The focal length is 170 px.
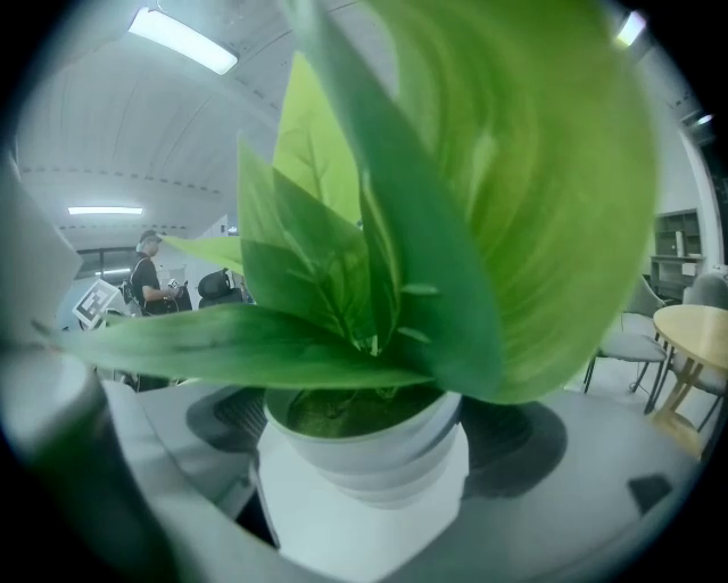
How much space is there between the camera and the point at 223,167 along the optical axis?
1.747 metres

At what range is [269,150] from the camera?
1.760m
